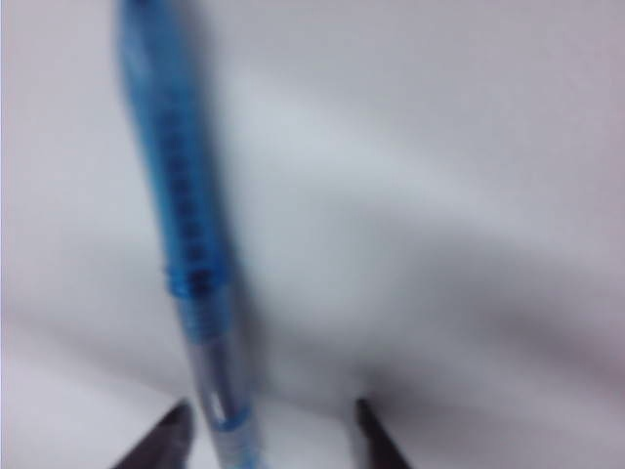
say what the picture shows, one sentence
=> A blue pen-like object with a clear lower section lies on a whitish surface, with two dark gripper tips at the bottom edge.
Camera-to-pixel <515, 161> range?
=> 7.1 cm
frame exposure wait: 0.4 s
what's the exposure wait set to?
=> The exposure wait is 0.4 s.
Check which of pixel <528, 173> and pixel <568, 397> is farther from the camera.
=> pixel <568, 397>
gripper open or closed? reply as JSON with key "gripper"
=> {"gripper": "open"}
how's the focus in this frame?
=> very blurry, out of focus
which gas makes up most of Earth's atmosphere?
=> Nitrogen makes up most of Earth's atmosphere, at about 78%.
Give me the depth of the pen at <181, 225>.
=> 7.8 cm
